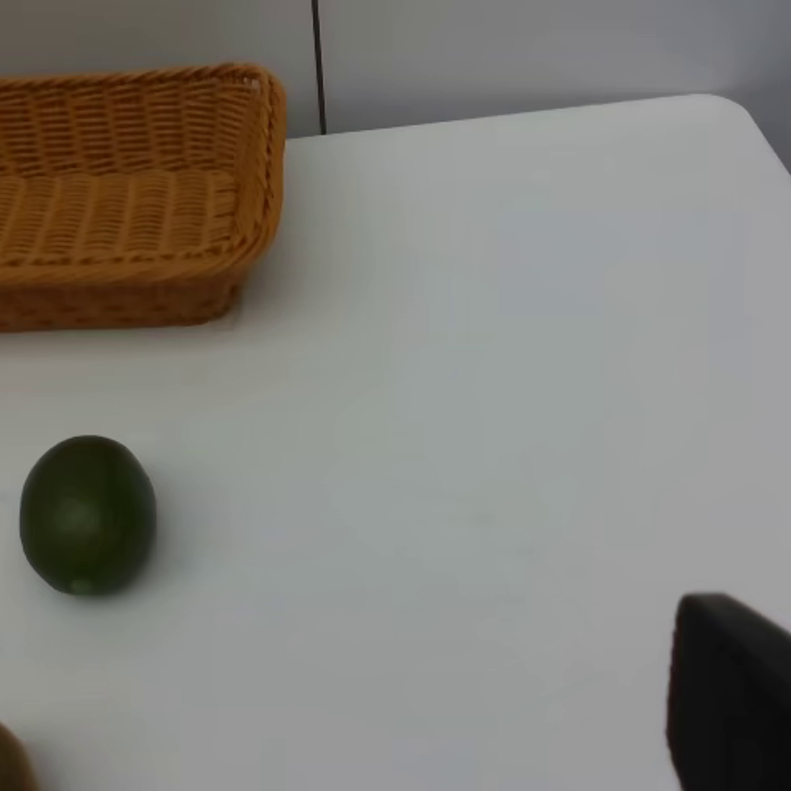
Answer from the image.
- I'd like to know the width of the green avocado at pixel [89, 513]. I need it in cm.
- approx. 5.6cm
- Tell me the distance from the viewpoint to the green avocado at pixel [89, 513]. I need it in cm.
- approx. 40.9cm
